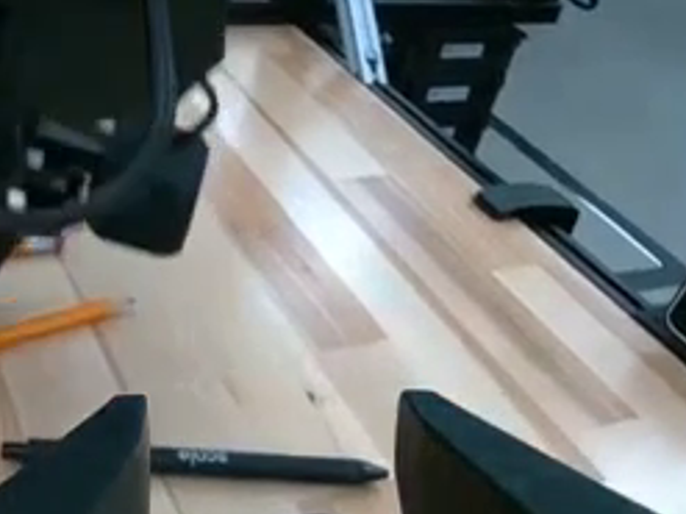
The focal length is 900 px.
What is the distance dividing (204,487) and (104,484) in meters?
0.260

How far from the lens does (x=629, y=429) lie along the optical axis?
42.1 cm

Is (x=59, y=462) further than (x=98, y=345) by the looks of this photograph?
No

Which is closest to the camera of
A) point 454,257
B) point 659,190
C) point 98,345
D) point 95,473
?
point 95,473

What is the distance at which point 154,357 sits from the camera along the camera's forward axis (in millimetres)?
377

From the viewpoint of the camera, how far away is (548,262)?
1.726 feet

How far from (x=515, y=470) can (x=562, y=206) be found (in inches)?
19.64

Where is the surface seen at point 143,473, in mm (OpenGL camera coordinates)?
(-21, -22, -90)

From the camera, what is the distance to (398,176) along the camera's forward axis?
568 mm

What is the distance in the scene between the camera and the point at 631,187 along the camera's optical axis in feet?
9.065

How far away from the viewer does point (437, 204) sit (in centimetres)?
55.2

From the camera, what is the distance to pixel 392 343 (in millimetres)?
429

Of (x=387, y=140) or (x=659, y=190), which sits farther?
(x=659, y=190)

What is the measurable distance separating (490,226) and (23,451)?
1.045 ft

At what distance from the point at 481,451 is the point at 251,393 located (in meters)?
0.292

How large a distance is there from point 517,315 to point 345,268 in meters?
0.089

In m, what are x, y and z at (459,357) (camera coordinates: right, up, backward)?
(0.053, -0.047, -0.432)

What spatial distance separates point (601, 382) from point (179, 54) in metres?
0.283

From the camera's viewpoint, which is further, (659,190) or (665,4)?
(665,4)

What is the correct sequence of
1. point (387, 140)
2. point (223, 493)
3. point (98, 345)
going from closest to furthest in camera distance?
1. point (223, 493)
2. point (98, 345)
3. point (387, 140)

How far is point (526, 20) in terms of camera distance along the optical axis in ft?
2.880

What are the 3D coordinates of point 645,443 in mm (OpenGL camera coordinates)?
(130, -82, -414)

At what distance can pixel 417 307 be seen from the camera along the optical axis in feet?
1.503
